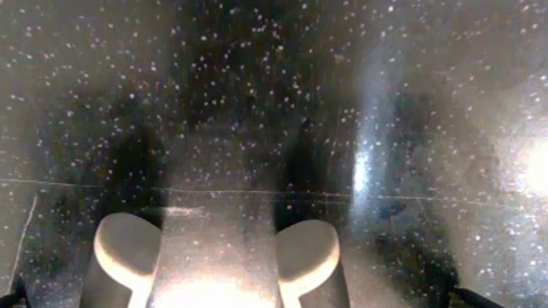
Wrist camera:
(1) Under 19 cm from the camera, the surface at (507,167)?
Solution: yes
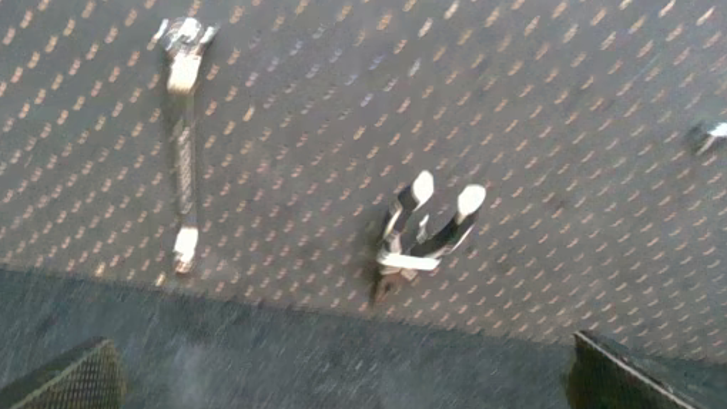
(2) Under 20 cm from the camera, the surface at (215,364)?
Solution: no
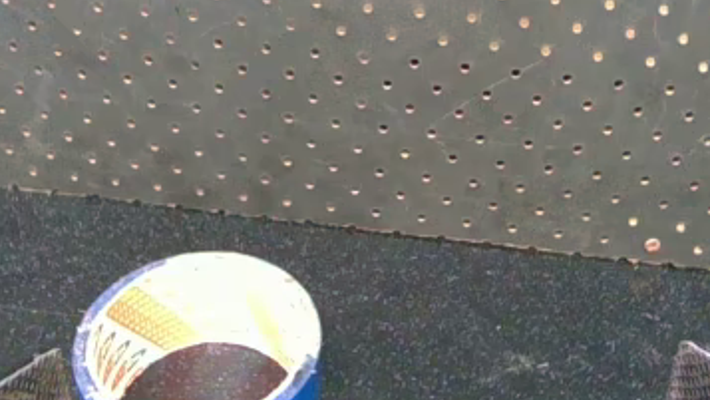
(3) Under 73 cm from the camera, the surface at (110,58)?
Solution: yes
